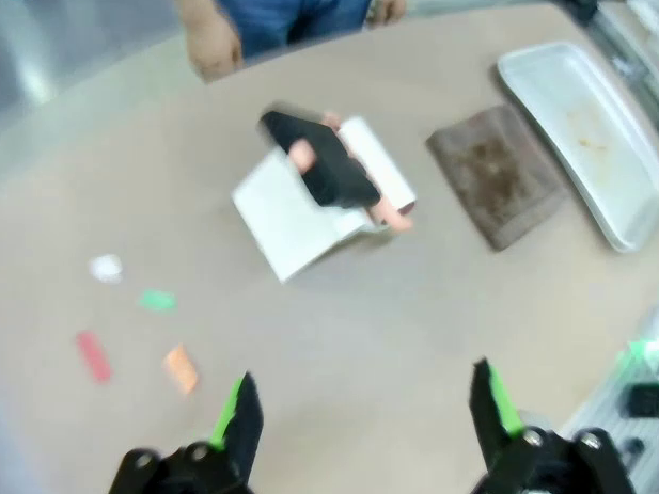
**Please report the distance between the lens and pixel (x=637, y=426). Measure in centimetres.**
56.4 cm

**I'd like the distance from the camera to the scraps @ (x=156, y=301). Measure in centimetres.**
33.9 cm

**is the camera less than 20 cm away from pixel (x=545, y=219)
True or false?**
False

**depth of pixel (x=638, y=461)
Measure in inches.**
20.4 in

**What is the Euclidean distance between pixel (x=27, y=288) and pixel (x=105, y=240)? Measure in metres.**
0.103 m

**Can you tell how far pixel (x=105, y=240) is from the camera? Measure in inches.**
13.5 in

